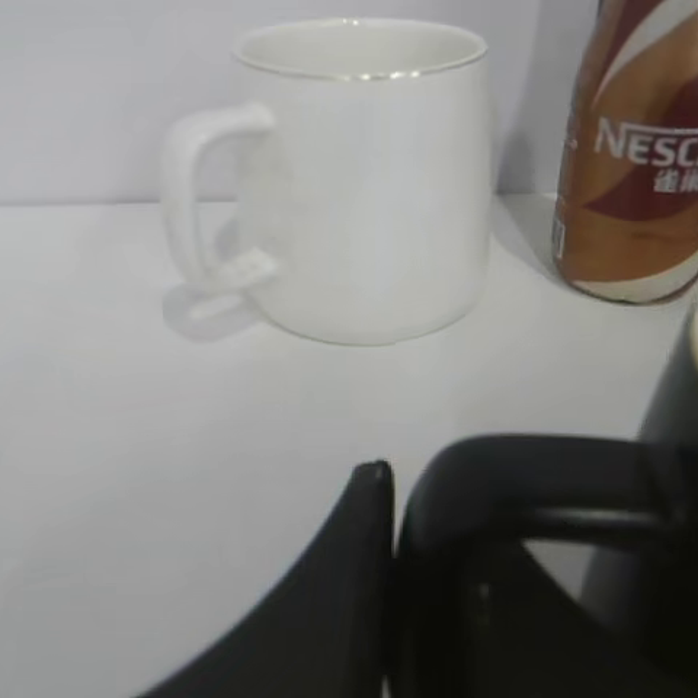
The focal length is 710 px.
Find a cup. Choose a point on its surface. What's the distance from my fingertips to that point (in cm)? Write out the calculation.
Where the fingertips would meet: at (411, 536), depth ≈ 12.0 cm
Cup: at (358, 246), depth ≈ 22.0 cm
Ahead = object depth − fingertip depth = 22.0 − 12.0 = 10.0 cm
Right of the fingertips ≈ -1.4 cm
Down from the fingertips ≈ -6.0 cm
Distance = √(ahead² + right² + down²) = √(10.0² + (-1.4)² + (-6.0)²) = 11.7 cm
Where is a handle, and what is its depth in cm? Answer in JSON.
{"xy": [189, 138], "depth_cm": 19.6}
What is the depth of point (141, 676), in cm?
14.0
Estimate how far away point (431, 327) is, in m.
0.241
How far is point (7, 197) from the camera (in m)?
0.332
